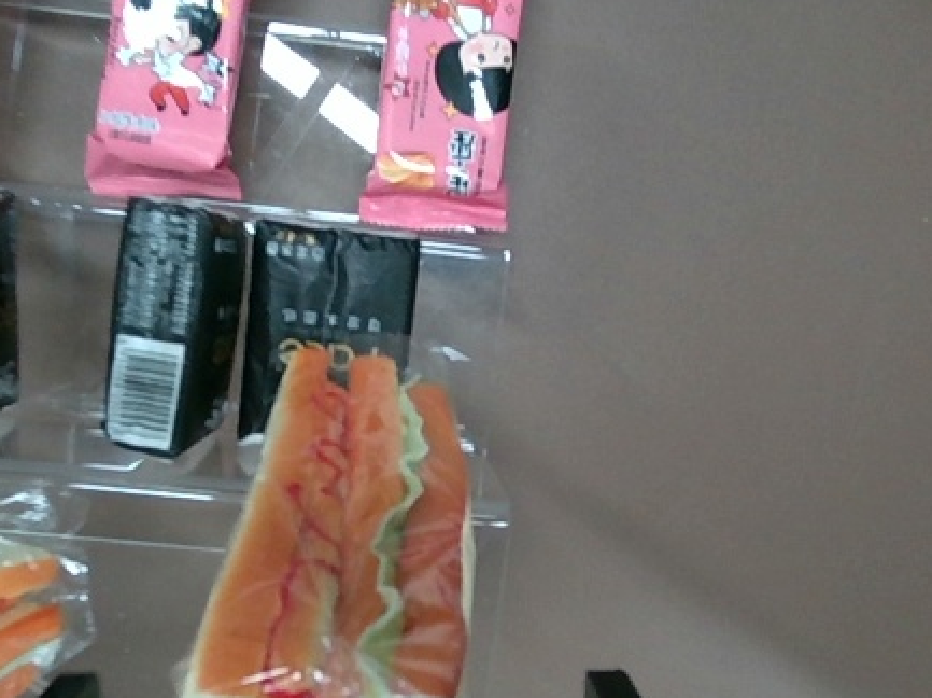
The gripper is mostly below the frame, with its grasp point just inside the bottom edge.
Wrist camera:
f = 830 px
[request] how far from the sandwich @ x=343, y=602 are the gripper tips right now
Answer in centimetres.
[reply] 1.5
